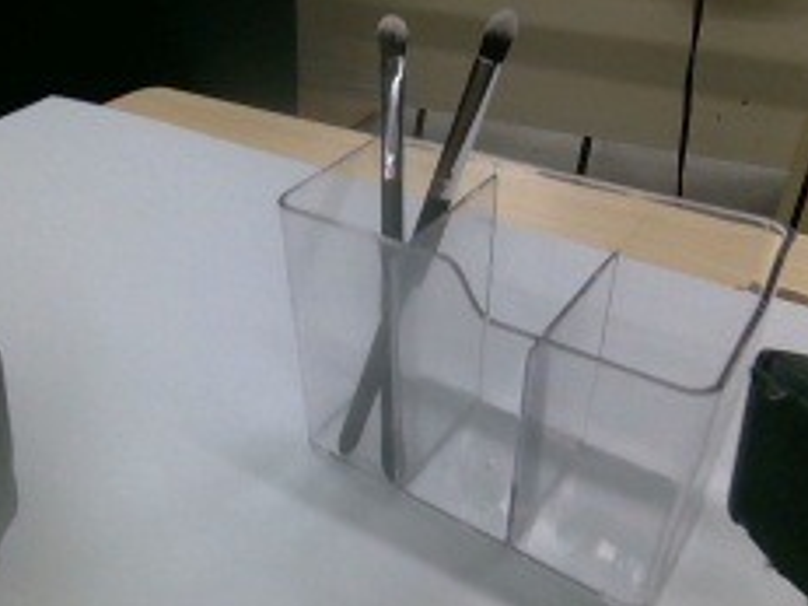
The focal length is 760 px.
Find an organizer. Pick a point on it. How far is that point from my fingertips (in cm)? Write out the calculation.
Where the fingertips would meet: at (363, 367), depth ≈ 11.2 cm
Organizer: at (522, 348), depth ≈ 19.3 cm
Forward = object depth − fingertip depth = 19.3 − 11.2 = 8.1 cm
Right of the fingertips ≈ 4.7 cm
Down from the fingertips ≈ 0.0 cm
Total distance = √(forward² + right² + down²) = √(8.1² + 4.7² + 0.0²) = 9.4 cm
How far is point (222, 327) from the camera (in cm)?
35.0
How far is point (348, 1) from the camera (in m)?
1.636
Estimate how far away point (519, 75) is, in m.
1.494
